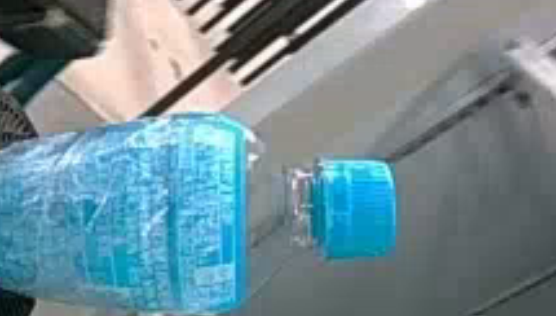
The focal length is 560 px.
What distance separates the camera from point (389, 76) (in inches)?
14.17

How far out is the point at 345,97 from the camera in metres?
0.360

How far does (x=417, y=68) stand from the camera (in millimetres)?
363

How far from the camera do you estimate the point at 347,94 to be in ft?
1.178

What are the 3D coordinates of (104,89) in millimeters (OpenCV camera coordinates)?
(-416, -164, 1321)

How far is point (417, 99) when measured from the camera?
0.379 meters

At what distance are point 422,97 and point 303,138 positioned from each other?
0.264 feet

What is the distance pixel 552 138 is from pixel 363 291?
208mm

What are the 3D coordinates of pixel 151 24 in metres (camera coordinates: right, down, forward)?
(-0.498, -0.515, 2.190)

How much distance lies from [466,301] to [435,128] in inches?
9.89

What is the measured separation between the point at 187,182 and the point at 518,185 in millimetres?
407

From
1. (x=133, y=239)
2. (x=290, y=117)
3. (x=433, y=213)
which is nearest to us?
(x=133, y=239)

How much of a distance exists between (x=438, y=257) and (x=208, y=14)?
9.699ft

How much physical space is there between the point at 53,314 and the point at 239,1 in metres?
3.062

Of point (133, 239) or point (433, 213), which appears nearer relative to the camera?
point (133, 239)

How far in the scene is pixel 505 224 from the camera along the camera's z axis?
50.2 cm

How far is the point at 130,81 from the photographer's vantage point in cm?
153.6

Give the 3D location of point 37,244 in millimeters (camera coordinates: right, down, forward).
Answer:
(-58, 21, 129)

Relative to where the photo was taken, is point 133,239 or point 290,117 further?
point 290,117

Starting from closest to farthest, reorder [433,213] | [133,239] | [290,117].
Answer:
[133,239]
[290,117]
[433,213]

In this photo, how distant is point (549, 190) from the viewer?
1.546 feet

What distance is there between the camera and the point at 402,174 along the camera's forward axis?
0.423 metres
